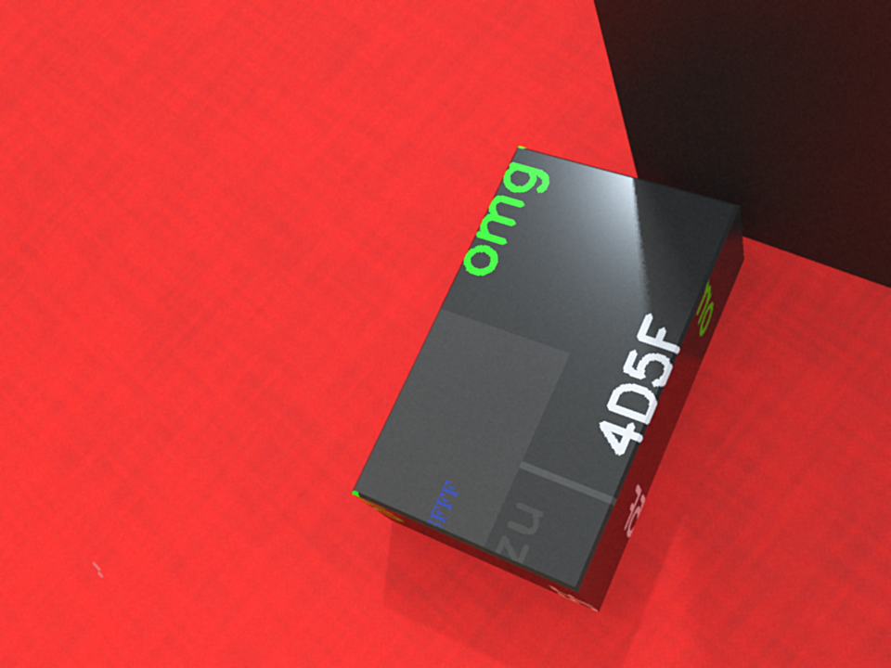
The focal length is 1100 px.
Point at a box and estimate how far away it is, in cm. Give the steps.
Pixel: (557, 371)
Edges: (440, 308), (680, 413)
Span in the image = sqrt((680 - 440)^2 + (413 - 308)^2) = 262 px
Actual span: about 6.2 cm
Depth = focal length * actual span / span in the image = 1100 * 6.2 / 262 = 26.0 cm
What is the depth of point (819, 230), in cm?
25.7
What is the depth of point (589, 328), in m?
0.250
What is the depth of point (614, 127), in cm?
30.3
